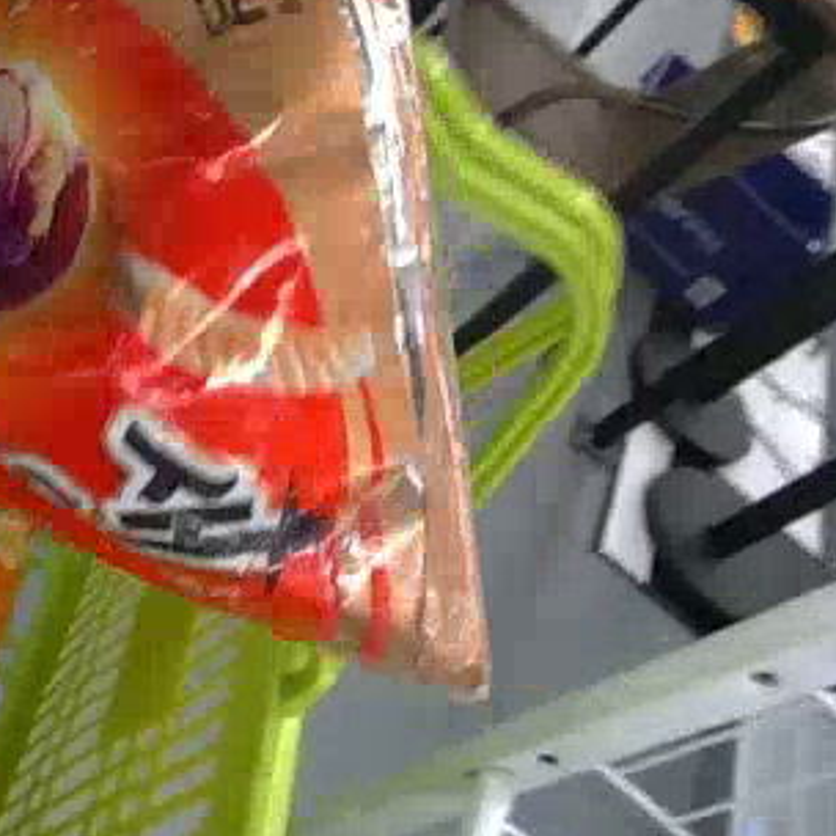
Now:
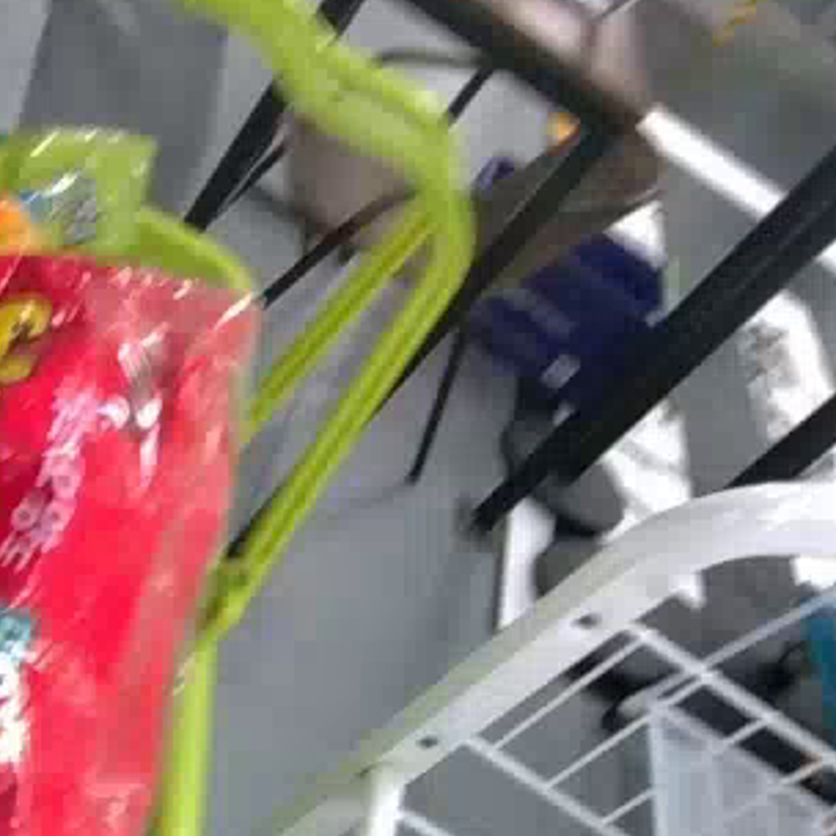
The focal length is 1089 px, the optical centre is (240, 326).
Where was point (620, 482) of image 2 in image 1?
[752, 416]
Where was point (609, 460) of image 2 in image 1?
[743, 391]
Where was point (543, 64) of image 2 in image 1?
out of view
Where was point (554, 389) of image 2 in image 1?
[695, 308]
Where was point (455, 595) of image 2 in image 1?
[560, 511]
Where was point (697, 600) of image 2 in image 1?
[815, 546]
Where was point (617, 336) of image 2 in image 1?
[774, 257]
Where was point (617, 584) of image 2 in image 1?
[809, 648]
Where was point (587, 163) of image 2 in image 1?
[779, 83]
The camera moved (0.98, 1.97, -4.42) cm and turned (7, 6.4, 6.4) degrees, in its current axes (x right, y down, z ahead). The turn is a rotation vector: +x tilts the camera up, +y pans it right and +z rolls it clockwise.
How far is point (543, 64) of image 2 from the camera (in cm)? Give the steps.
Match in image 1: out of view, so can't triangulate
Depth by eye ≈ 113.1 cm
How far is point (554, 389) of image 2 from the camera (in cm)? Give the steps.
Match in image 1: (695, 308)
Lens distortion: small
Corrected for the turn = (695, 308) rotated by (-7, -6.4, -6.4) degrees = (562, 397)
Parallax in x = 562 − 554 = 8 px, too small to triangulate
Depth by eye ≈ 261.7 cm
